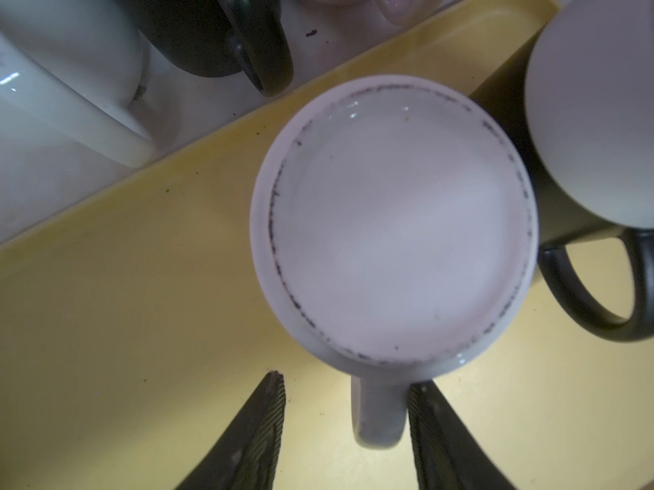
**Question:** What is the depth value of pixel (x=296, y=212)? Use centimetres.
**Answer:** 7.2 centimetres

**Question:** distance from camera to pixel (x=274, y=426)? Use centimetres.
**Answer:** 9.5 centimetres

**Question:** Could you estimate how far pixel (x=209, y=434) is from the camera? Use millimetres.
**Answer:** 151 millimetres

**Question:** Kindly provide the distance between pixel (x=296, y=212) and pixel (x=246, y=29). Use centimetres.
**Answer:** 6.7 centimetres

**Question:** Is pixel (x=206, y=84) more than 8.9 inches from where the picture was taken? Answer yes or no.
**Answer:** no

